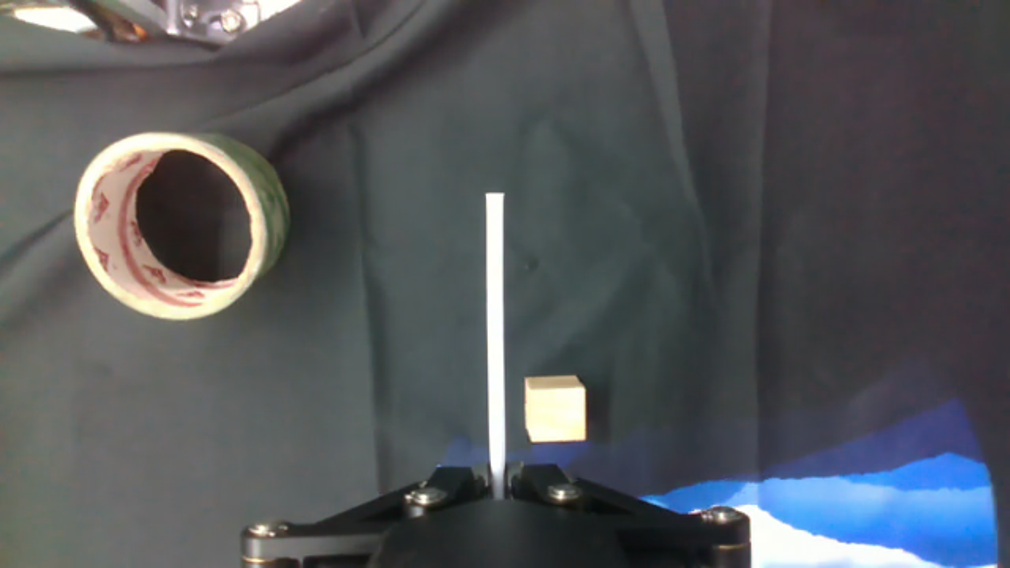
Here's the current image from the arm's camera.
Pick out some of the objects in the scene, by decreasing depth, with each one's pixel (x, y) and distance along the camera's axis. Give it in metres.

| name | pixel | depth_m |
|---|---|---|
| wooden cube | [556, 404] | 0.389 |
| tape roll | [112, 245] | 0.349 |

